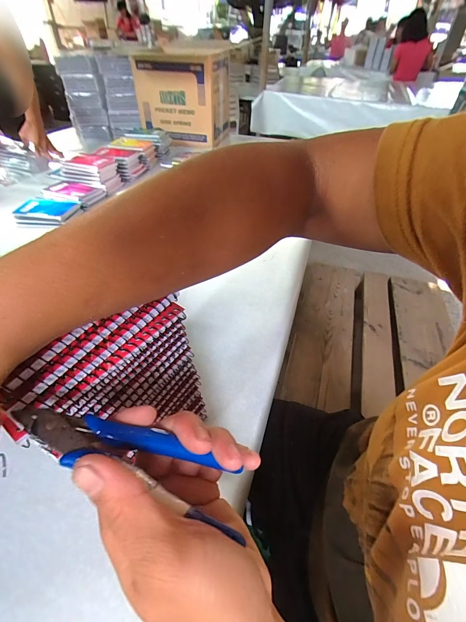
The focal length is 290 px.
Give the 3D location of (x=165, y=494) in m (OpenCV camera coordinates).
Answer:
(-0.032, 0.089, 0.141)

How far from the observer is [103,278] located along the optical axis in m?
0.12

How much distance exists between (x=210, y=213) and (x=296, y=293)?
1.421ft

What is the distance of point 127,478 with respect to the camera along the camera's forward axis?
12.8cm

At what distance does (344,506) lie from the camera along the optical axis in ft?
1.13

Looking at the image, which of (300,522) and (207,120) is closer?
(300,522)

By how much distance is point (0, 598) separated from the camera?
249 mm

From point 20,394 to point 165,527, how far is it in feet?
0.32

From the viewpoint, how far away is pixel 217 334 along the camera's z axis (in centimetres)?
46.7

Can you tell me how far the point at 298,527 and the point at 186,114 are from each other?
4.210 feet

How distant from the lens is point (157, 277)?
13.8 cm

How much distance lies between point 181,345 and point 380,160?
0.21 metres

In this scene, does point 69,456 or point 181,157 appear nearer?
point 69,456

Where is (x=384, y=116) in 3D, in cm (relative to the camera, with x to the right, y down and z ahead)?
(116.2, -149.1, 224.5)

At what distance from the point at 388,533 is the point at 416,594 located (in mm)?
35

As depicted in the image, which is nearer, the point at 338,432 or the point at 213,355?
the point at 213,355

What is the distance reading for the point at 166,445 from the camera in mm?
160

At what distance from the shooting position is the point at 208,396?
1.292 feet

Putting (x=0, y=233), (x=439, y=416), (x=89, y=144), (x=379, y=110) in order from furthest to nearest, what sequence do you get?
(x=379, y=110) > (x=89, y=144) > (x=0, y=233) > (x=439, y=416)

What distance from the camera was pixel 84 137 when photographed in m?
1.28

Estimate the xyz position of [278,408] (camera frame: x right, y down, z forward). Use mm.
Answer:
(82, 177, 533)

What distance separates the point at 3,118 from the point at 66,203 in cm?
77.1

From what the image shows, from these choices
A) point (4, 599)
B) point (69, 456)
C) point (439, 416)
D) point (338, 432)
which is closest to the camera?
point (69, 456)
